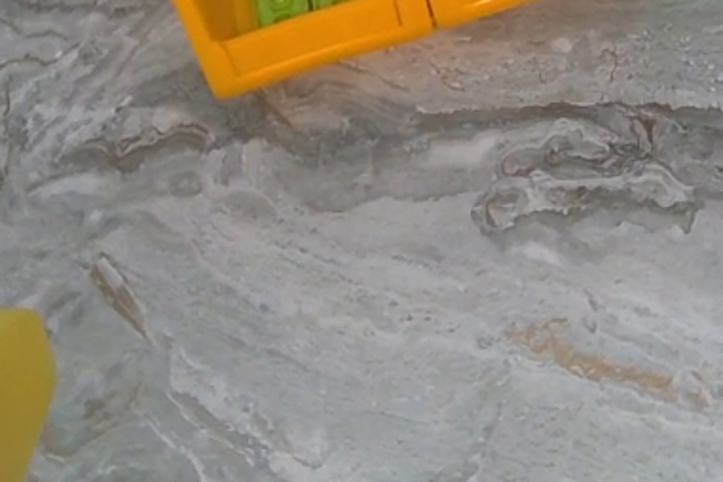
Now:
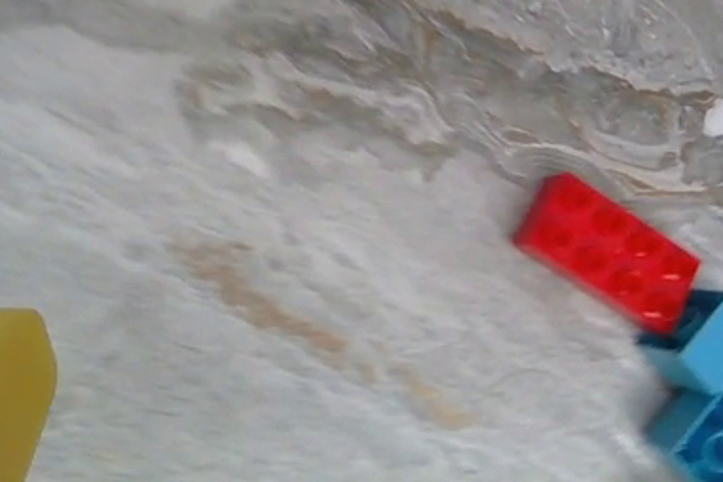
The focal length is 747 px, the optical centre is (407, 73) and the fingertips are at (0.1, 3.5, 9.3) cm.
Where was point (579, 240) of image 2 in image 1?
out of view
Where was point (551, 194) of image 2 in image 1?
out of view
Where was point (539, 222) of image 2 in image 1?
out of view
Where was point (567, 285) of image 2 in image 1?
out of view
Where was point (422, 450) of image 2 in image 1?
out of view
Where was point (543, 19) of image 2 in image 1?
out of view
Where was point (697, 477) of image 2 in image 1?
out of view
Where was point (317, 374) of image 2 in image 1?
[655, 409]
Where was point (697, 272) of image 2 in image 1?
out of view
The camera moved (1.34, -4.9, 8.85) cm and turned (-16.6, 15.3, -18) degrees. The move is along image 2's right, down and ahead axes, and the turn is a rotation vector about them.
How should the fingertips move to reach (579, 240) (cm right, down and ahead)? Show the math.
Match in image 1: out of view, so can't triangulate
Estimated depth ≈ 27.2 cm
Right of the camera = (x - centre x) × depth / focal length = (579 - 407) × 27.2 / 747 = 6.3 cm
Down from the camera = (y - centre y) × depth / focal length = (240 - 73) × 27.2 / 747 = 6.1 cm
From the fingertips = (right, down, depth) - fingertips = (6.3, 6.1, 27.2) - (0.1, 3.5, 9.3) = (6.2, 2.6, 17.9) cm
Would the fingertips close on that exact spot? no
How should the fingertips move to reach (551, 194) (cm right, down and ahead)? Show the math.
Match in image 1: out of view, so can't triangulate
Estimated depth ≈ 27.6 cm
Right of the camera = (x - centre x) × depth / focal length = (551 - 407) × 27.6 / 747 = 5.3 cm
Down from the camera = (y - centre y) × depth / focal length = (194 - 73) × 27.6 / 747 = 4.5 cm
From the fingertips = (right, down, depth) - fingertips = (5.3, 4.5, 27.6) - (0.1, 3.5, 9.3) = (5.2, 1.0, 18.3) cm
Would the fingertips close on that exact spot? no
